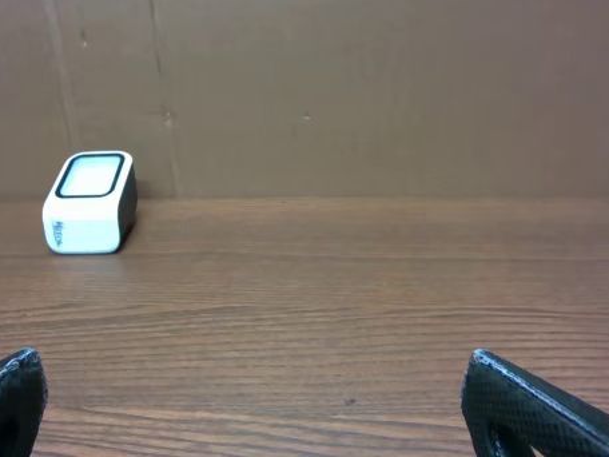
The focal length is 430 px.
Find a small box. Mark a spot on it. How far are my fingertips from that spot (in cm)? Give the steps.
Where the fingertips would meet: at (250, 373), depth ≈ 9.5 cm
Small box: at (90, 203), depth ≈ 49.8 cm
Forward = object depth - fingertip depth = 49.8 - 9.5 = 40.3 cm
Right of the fingertips ≈ -18.5 cm
Down from the fingertips ≈ -4.7 cm
Total distance = sqrt(forward^2 + right^2 + down^2) = sqrt(40.3^2 + (-18.5)^2 + (-4.7)^2) = 44.6 cm
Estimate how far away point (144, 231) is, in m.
0.562
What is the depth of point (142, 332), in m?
0.387
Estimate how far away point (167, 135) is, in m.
0.626
